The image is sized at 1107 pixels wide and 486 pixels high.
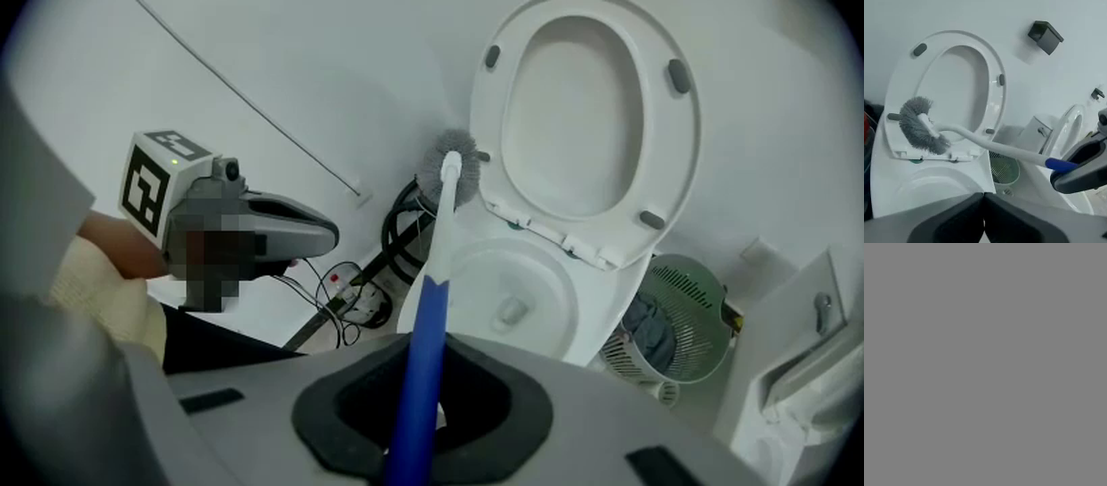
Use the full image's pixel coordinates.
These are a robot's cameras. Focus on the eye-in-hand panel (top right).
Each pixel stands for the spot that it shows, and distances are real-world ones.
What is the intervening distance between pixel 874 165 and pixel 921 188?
197mm

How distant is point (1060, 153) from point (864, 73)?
1240 mm

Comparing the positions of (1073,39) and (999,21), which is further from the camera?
(1073,39)

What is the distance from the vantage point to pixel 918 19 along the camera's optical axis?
484 millimetres

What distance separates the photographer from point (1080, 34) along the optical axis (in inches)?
31.53

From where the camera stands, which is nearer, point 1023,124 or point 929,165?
point 929,165

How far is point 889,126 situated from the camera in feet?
1.07

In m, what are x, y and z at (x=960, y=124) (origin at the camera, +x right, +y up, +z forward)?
(-0.088, -0.012, 0.469)

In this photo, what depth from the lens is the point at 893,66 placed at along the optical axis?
21.89 inches

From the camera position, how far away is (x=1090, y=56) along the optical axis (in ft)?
3.16

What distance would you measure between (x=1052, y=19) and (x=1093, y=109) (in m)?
1.40

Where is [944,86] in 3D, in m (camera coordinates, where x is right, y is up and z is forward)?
(-0.124, 0.107, 0.392)

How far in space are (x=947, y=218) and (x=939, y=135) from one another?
163mm

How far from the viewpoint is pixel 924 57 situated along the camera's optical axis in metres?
0.31

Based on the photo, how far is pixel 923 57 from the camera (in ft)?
1.01

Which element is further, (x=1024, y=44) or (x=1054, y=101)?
(x=1054, y=101)

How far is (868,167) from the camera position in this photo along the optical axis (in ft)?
1.39
